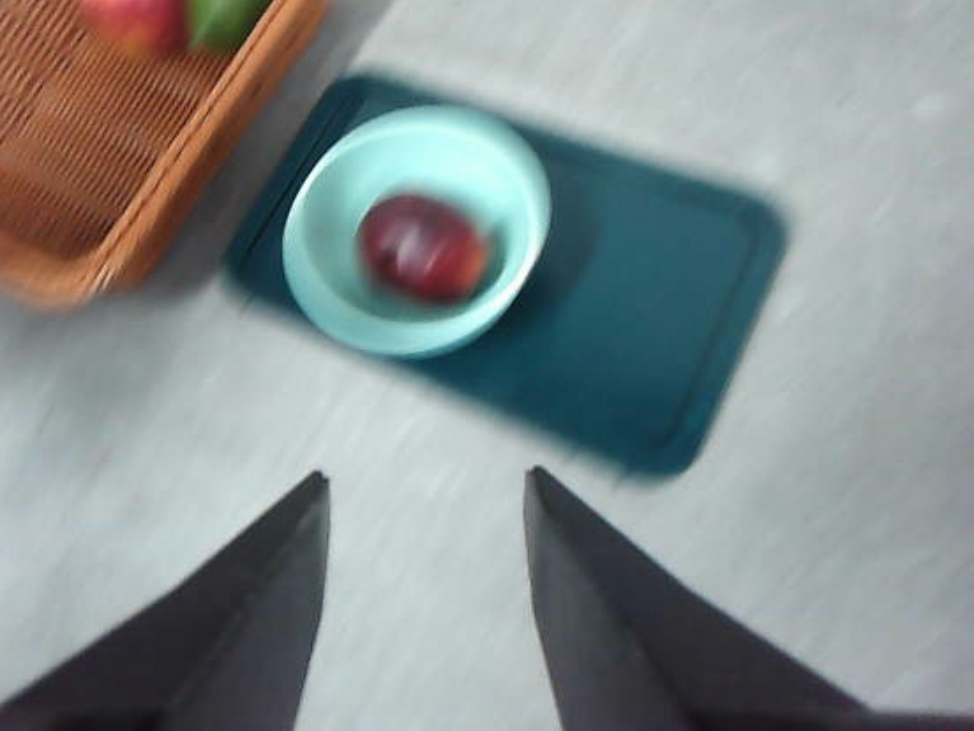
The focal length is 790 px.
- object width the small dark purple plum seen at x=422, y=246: 0.063 meters
